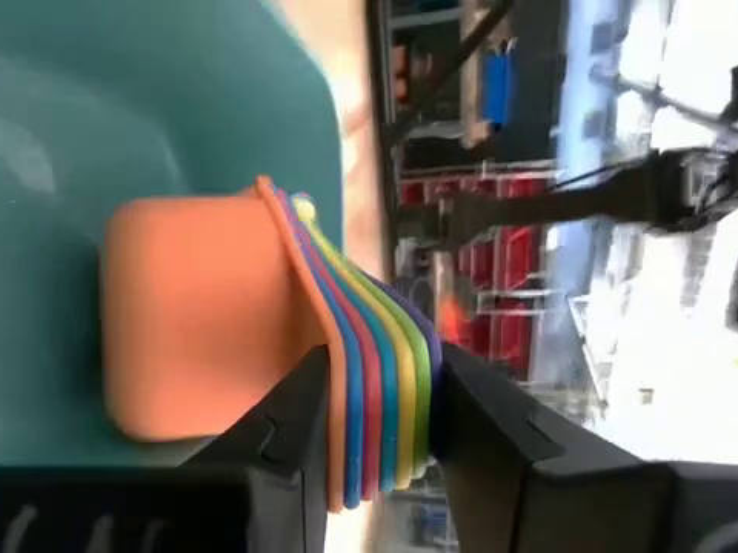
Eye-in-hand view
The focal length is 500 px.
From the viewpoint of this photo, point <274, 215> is 13 cm away.
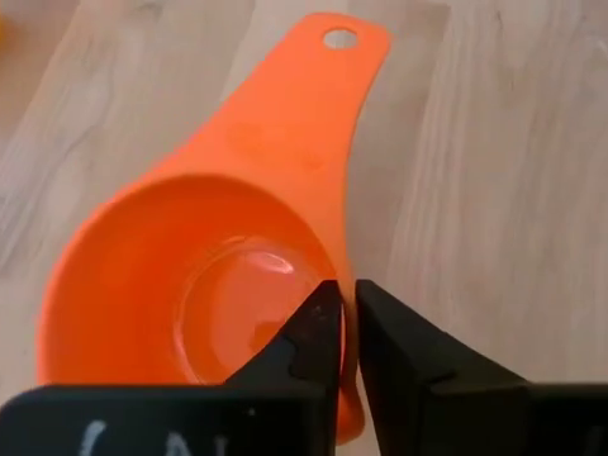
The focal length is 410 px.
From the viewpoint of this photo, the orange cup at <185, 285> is 13 cm away.
